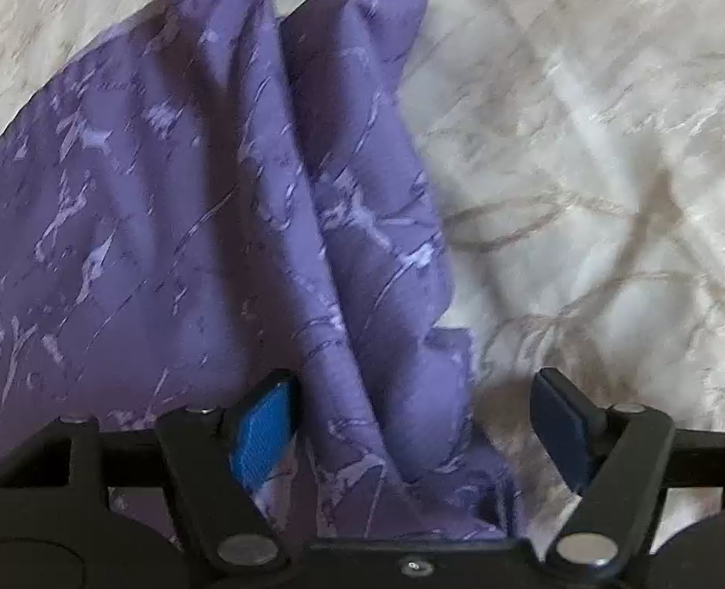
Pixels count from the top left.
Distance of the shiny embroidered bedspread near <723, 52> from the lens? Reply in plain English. About 0.143 meters from the camera.
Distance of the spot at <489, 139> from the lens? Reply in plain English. About 0.181 meters from the camera.
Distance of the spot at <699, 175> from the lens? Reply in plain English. About 0.143 meters from the camera.
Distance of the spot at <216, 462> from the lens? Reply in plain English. About 0.082 meters from the camera.
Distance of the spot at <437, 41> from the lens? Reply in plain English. About 0.199 meters from the camera.
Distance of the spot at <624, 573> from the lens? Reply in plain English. About 0.055 meters from the camera.
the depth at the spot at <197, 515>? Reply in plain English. Depth: 0.067 meters.
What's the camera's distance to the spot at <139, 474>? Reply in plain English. I'd say 0.092 meters.
